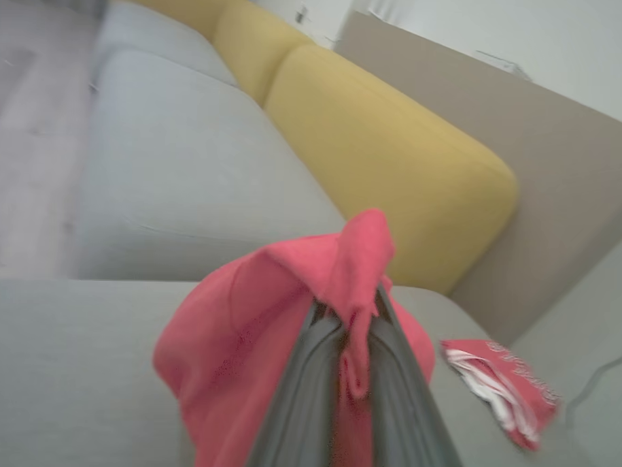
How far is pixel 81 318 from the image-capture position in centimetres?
34.3

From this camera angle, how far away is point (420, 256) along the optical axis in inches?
31.52

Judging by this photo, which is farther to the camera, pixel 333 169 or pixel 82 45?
pixel 82 45

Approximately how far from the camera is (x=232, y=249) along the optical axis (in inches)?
24.63

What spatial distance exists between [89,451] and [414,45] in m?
1.487

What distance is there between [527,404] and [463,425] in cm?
14.1

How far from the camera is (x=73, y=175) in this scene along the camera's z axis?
1.123 m

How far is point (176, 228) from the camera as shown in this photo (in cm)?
58.5

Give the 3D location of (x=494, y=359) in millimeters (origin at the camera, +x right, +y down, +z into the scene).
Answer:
(325, 224, 547)

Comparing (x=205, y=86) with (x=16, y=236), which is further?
(x=205, y=86)

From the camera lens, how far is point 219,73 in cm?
161.6

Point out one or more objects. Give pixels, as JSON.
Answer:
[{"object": "cloth", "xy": [240, 340]}]

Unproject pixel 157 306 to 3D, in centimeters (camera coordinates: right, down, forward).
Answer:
(-17.3, 8.3, 39.4)

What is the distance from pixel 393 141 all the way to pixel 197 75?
34.33 inches

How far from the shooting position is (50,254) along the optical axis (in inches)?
33.30

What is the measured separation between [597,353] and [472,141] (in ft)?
2.451

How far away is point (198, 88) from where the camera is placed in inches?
46.28

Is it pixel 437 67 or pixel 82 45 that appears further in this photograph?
pixel 82 45
